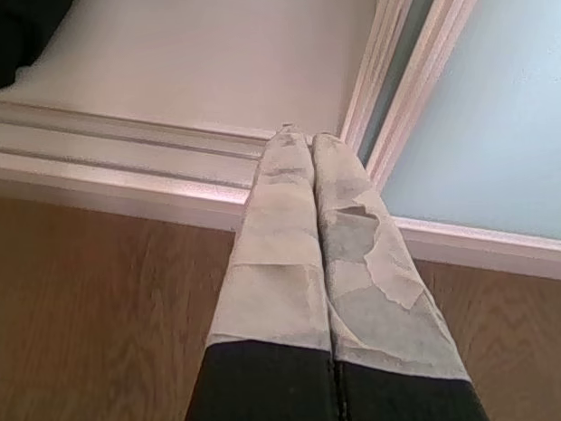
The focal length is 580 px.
Checking: how far is pixel (308, 78) from my camera right now?
approx. 779mm
Depth reading at pixel (532, 174)?
approx. 574mm
Distance from pixel (152, 124) to pixel (532, 174)?
approx. 451mm
I'd like the distance from the camera to pixel (215, 177).
approx. 722mm
Estimate the distance between the camera and pixel (106, 327).
approx. 709mm
